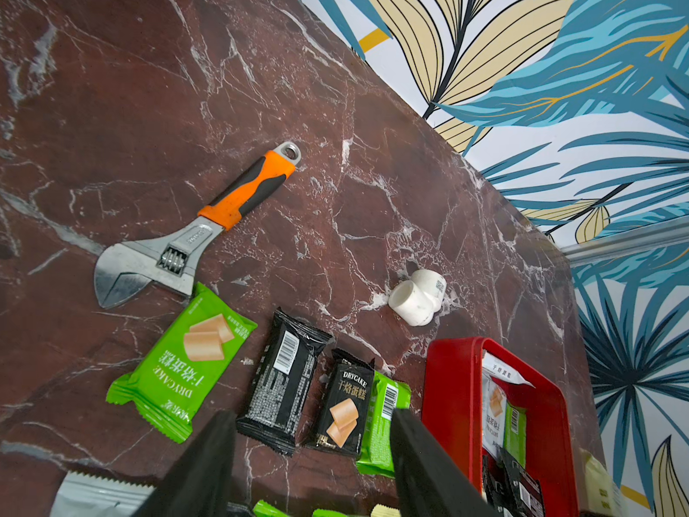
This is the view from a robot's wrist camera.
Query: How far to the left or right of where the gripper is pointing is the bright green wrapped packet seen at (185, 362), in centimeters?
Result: left: 7.9 cm
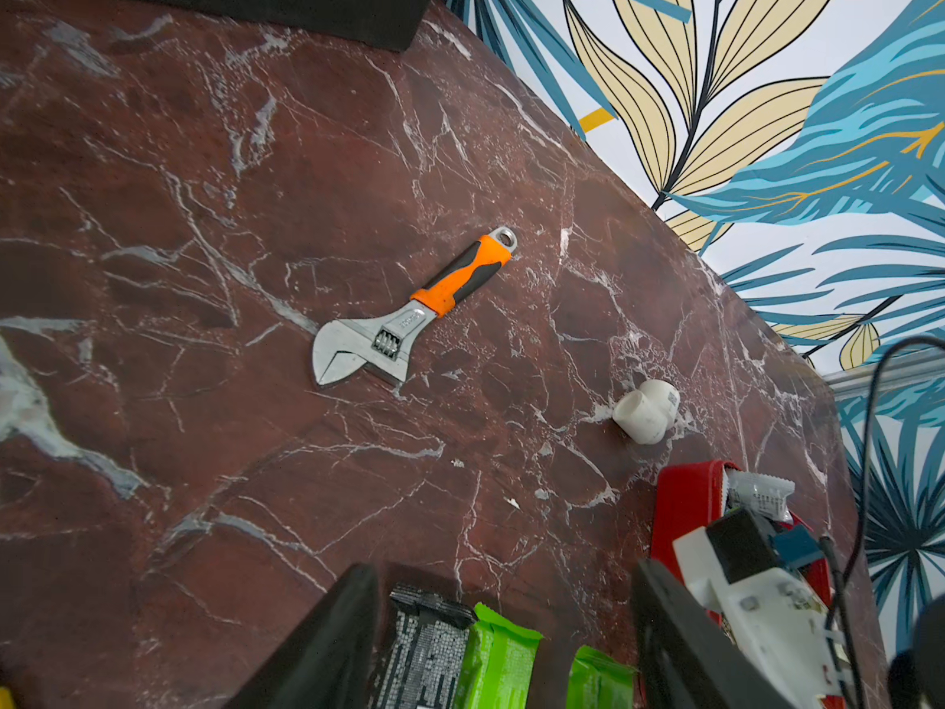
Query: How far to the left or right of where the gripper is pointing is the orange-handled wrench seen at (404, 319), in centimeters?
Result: left: 6.4 cm
